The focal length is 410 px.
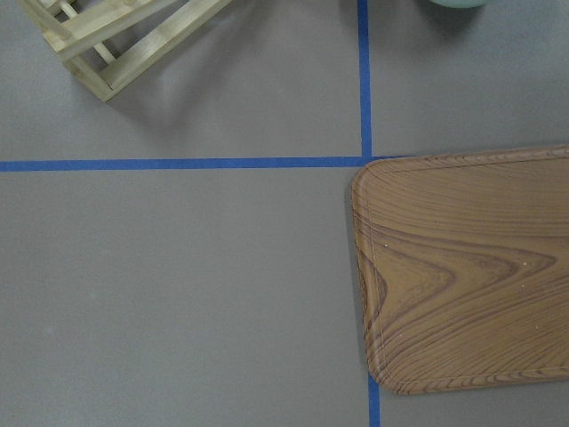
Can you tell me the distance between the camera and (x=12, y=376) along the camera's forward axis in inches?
15.21

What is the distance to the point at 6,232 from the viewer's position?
39.7 cm

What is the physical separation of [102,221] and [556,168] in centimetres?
43.6

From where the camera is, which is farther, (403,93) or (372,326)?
(403,93)

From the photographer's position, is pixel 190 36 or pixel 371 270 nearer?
pixel 371 270

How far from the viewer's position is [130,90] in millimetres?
408

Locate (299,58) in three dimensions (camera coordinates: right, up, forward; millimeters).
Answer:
(14, 157, 411)

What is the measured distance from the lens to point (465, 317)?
379 mm

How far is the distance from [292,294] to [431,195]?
16.1cm

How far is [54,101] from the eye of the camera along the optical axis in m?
0.407

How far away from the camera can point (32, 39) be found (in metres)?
0.412

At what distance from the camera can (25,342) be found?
0.389 m

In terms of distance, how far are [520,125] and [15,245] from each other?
0.504 metres

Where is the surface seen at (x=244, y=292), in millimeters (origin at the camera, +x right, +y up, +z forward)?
(-39, -72, 393)

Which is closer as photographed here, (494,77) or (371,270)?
(371,270)

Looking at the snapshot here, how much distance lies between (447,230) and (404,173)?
6.7 centimetres

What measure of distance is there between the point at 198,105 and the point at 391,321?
10.88 inches

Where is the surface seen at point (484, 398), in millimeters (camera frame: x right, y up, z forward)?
(186, -169, 384)

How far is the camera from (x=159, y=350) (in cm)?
38.8

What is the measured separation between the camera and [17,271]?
0.394 m

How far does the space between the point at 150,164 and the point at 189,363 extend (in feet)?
0.635
